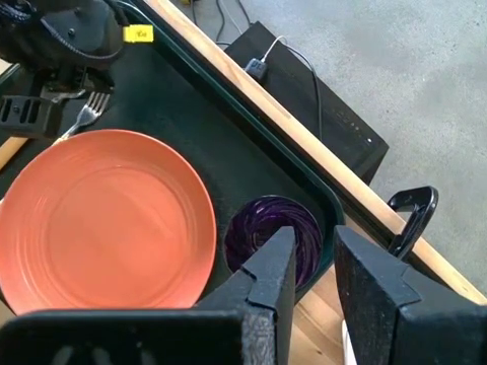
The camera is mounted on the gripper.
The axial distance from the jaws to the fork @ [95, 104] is 13 inches.
